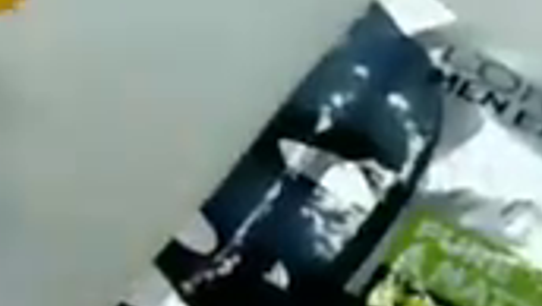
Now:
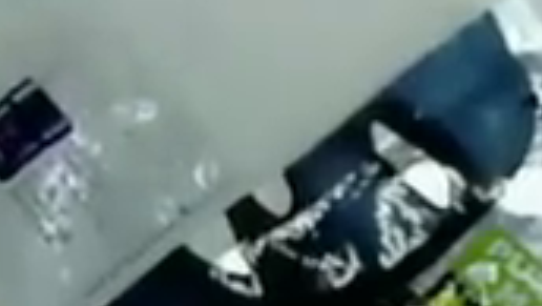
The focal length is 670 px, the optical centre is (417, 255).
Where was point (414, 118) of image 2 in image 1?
[320, 125]
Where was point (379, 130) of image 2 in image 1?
[288, 146]
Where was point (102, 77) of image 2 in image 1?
[30, 162]
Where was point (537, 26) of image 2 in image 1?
[429, 3]
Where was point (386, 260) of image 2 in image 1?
[318, 268]
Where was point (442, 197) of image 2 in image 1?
[363, 193]
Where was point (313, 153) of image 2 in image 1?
[226, 184]
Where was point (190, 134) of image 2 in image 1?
[114, 196]
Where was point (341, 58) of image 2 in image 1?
[243, 86]
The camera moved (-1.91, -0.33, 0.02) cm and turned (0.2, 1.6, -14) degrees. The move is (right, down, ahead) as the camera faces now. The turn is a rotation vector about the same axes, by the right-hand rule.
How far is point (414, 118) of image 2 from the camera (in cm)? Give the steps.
Match in image 1: (320, 125)
Lens distortion: small
With the camera's turn undone = (320, 125) rotated by (-0.2, -1.6, 14) degrees = (335, 105)
Shift in x = 335 − 414 = -79 px
Pixels from centre = 335 − 417 = -82 px
Depth = (focal length × move right − pixels from centre × move ahead) ÷ shift = (670 × (-1.91) − (-82) × 0.02) ÷ (-79) = (-1279.7 − (-1.64)) ÷ (-79) = -1278.06 ÷ (-79) = 16.2 cm
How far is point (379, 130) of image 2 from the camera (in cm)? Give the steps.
Match in image 1: (288, 146)
Lens distortion: small
With the camera's turn undone = (288, 146) rotated by (-0.2, -1.6, 14) degrees = (299, 117)
Shift in x = 299 − 379 = -80 px
Pixels from centre = 299 − 417 = -118 px
Depth = (focal length × move right − pixels from centre × move ahead) ÷ shift = (670 × (-1.91) − (-118) × 0.02) ÷ (-80) = (-1279.7 − (-2.36)) ÷ (-80) = -1277.34 ÷ (-80) = 16.0 cm
